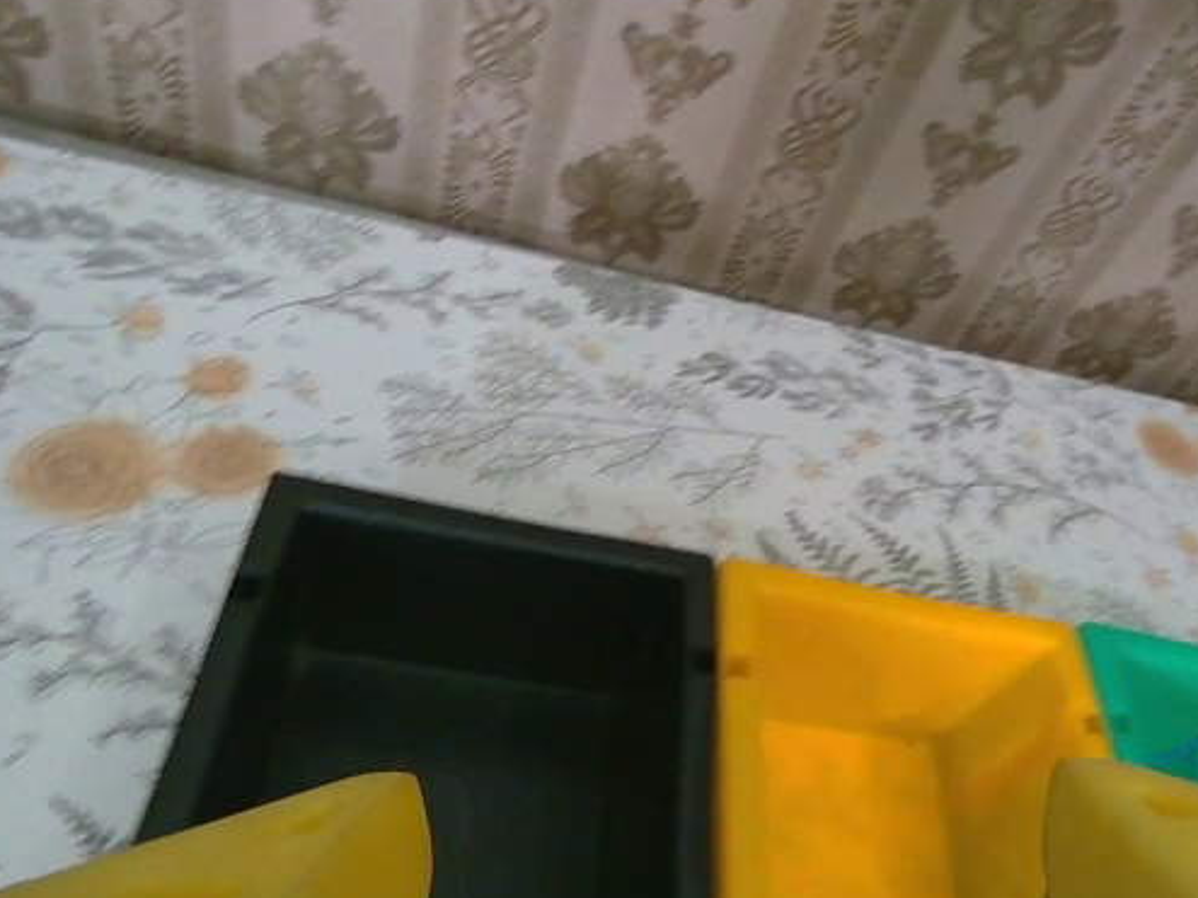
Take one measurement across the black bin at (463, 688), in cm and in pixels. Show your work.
True size ≈ 11.7 cm
Edges: (178, 728), (712, 832)
Size in pixels = √((712 − 178)² + (832 − 728)²) = 544 px
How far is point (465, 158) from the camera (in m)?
0.432
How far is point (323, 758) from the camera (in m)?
0.271
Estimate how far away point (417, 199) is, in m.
0.449
